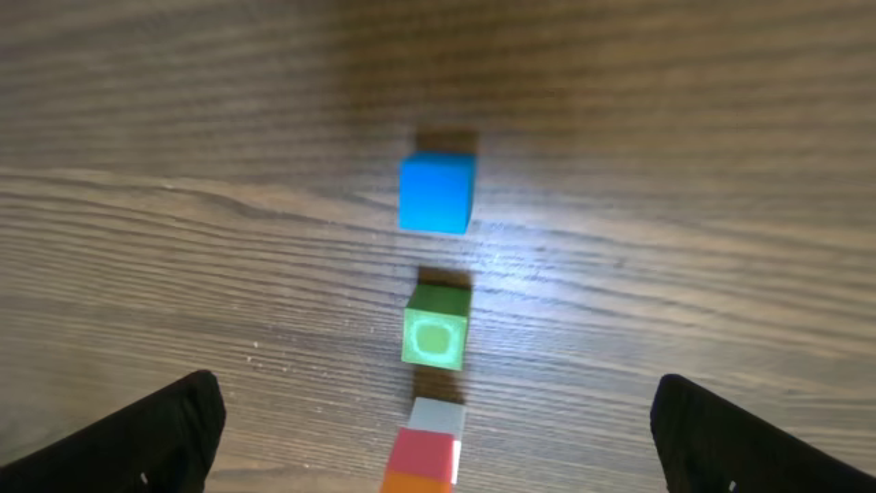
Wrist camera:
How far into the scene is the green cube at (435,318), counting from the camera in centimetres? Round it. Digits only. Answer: 19
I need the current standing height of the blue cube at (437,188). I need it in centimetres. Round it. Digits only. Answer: 3
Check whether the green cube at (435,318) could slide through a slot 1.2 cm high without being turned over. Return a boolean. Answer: false
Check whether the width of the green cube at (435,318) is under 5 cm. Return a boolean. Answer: true
